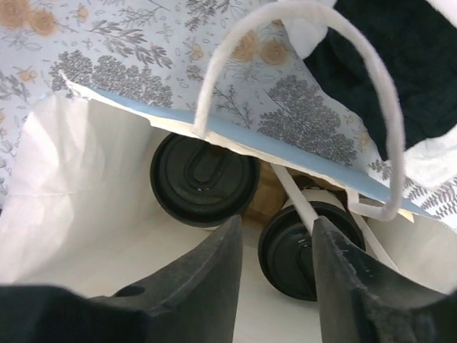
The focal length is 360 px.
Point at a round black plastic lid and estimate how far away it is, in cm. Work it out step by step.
Pixel: (205, 176)
Opposite edges: (151, 168), (249, 200)
Size in pixels = √((249 - 151)² + (200 - 168)²) = 103 px
Real size ≈ 8.2 cm
Distance = focal length · real size / size in pixels = 360 · 8.2 / 103 = 28.7 cm
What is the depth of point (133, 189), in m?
0.28
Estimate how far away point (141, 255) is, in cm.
28.4
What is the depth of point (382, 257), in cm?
25.0
